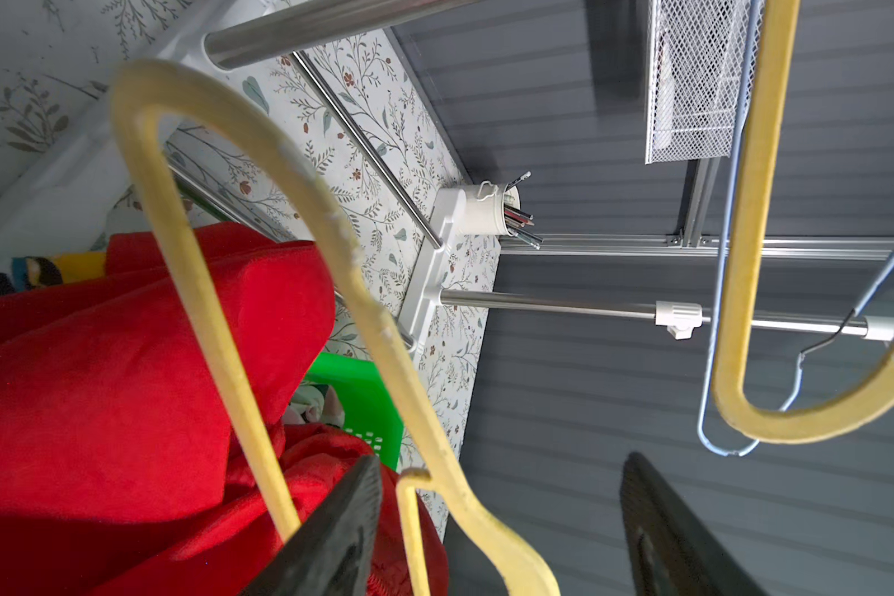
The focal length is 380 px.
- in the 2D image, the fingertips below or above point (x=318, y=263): below
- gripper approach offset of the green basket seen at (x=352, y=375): 202 mm
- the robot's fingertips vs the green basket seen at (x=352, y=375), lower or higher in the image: lower
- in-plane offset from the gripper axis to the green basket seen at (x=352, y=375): left 135 mm, then down 158 mm
